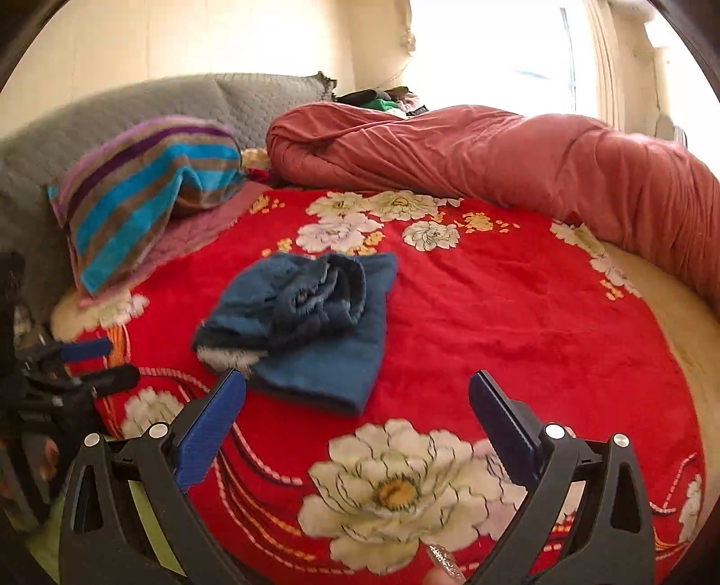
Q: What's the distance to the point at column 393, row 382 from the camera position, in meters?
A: The point at column 393, row 382 sits about 0.234 m away.
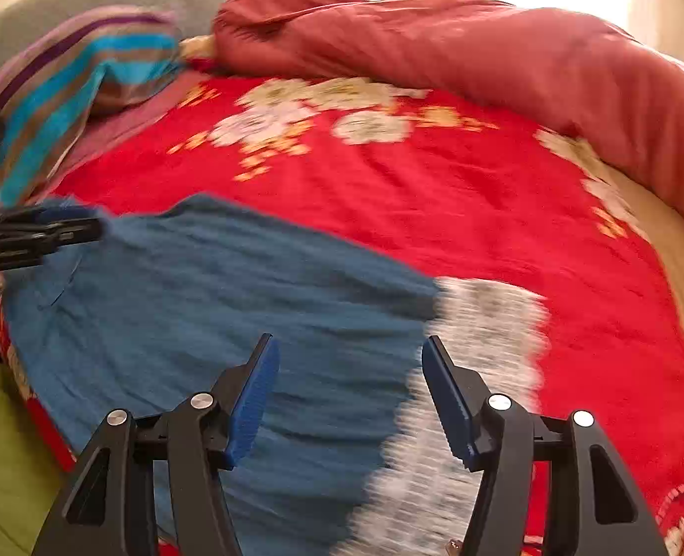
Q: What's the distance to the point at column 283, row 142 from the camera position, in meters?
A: The point at column 283, row 142 sits about 0.361 m away.
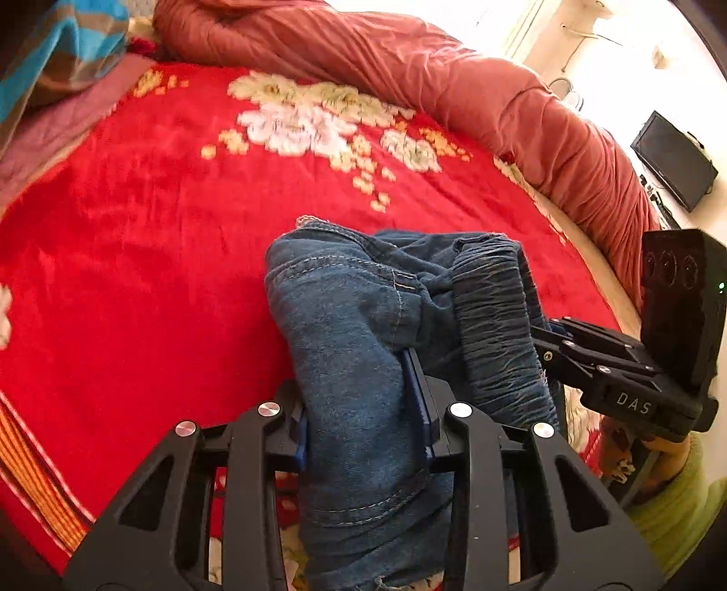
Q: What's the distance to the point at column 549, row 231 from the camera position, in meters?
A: The point at column 549, row 231 sits about 0.438 m away.
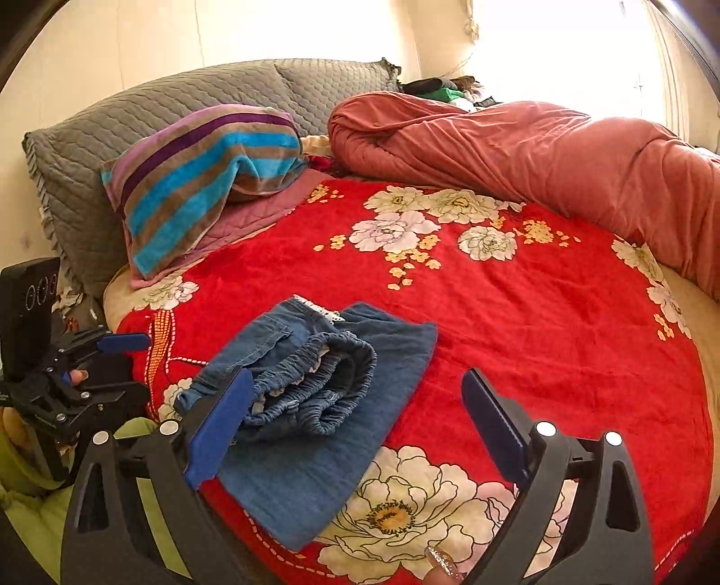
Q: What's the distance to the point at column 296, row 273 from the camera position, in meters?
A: The point at column 296, row 273 sits about 0.441 m away.
